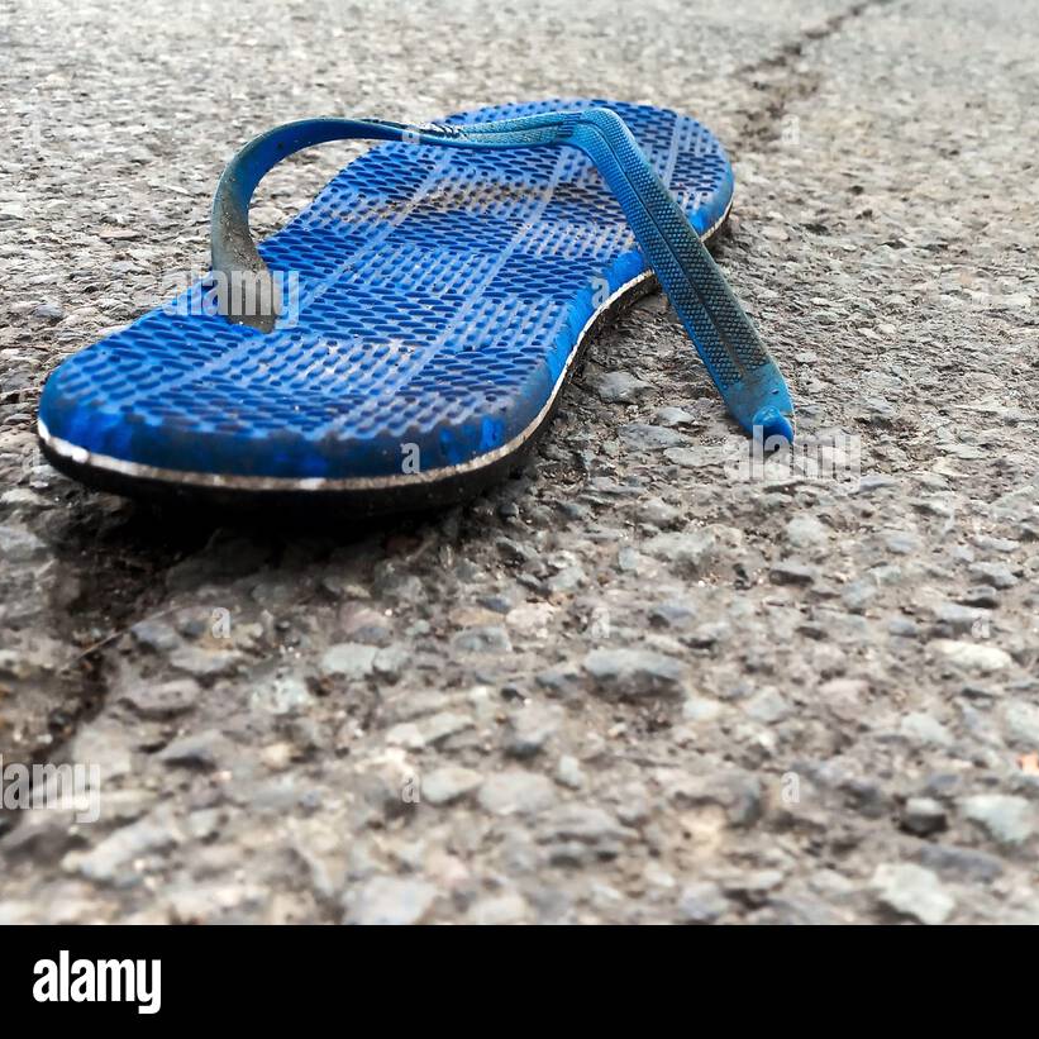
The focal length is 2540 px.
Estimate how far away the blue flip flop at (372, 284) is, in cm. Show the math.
Edges: (35, 431), (783, 374)
True span ≈ 16.5 cm
Span in the image = √((783 − 35)² + (431 − 374)²) = 750 px
Distance = focal length × true span / span in the image = 2540 × 16.5 / 750 = 55.9 cm
